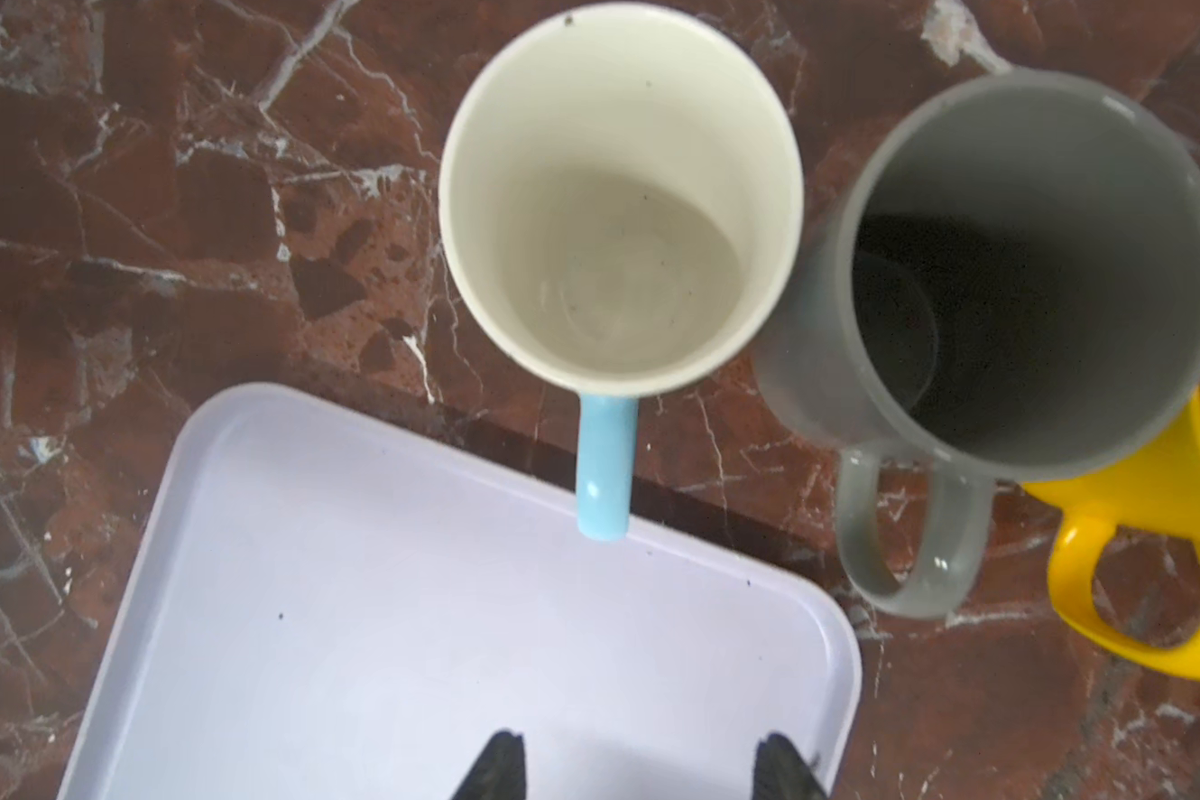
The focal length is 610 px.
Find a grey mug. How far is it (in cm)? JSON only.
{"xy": [933, 316], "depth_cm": 23.4}
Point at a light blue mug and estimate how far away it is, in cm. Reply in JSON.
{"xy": [584, 98], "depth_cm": 16.0}
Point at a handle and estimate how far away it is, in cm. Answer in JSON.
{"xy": [933, 591], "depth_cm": 14.3}
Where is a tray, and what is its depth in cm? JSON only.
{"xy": [373, 602], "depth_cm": 23.8}
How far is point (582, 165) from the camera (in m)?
0.188
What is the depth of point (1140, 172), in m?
0.130
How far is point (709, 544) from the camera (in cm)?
22.5
